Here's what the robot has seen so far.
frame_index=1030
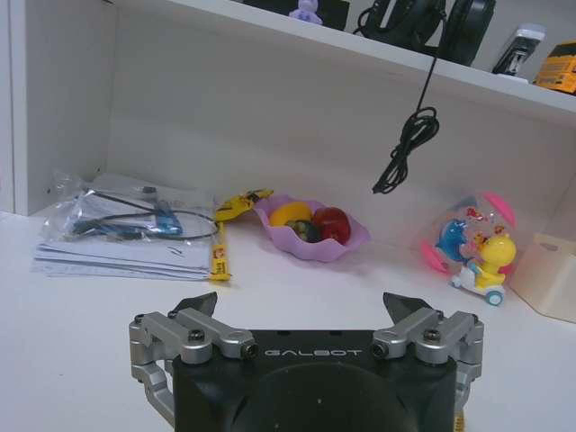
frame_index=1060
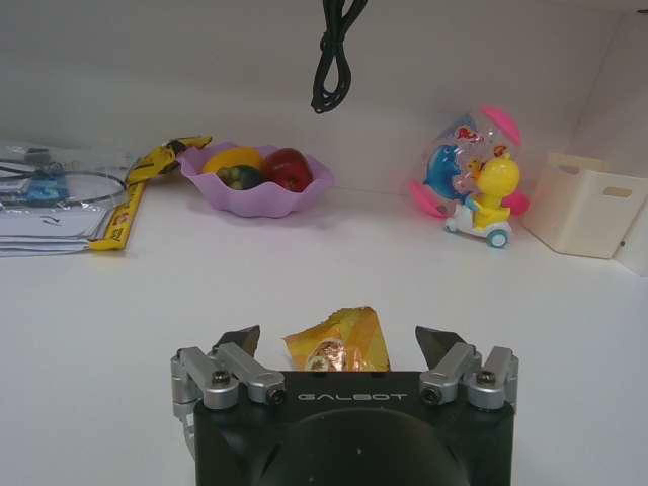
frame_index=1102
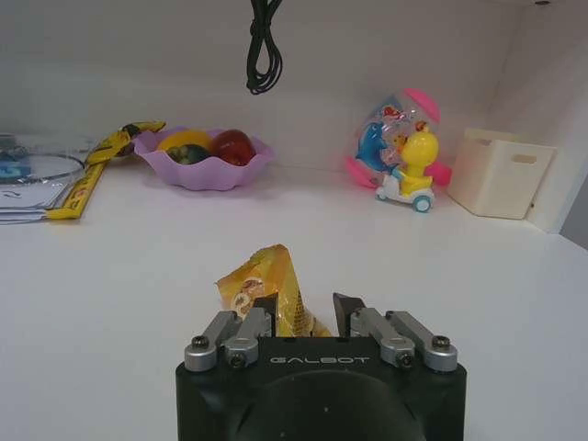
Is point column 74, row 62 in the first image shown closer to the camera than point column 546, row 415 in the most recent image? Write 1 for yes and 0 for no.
0
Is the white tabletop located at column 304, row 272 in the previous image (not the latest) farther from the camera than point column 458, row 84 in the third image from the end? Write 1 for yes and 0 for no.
0
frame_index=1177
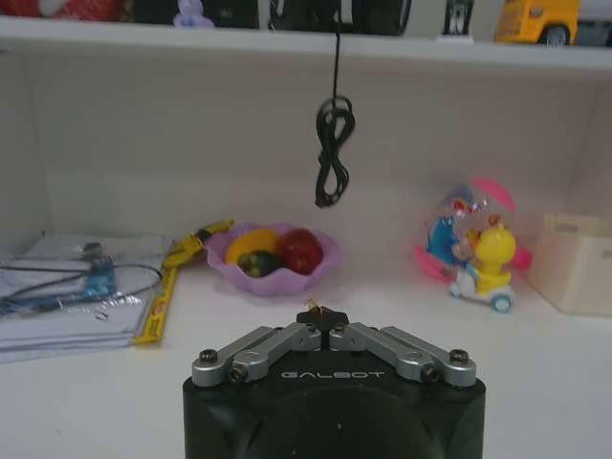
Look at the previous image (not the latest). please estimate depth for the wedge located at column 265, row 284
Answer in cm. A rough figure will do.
24 cm
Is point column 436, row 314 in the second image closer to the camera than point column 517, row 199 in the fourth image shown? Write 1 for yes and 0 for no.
1
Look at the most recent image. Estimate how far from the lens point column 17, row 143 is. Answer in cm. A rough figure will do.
60 cm
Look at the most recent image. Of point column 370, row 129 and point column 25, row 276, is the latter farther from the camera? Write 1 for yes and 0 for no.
0
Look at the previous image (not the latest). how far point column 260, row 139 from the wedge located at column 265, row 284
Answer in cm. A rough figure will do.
48 cm
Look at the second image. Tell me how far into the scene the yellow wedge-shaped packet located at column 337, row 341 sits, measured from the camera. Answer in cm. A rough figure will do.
24 cm
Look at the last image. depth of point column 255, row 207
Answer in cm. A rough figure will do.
69 cm
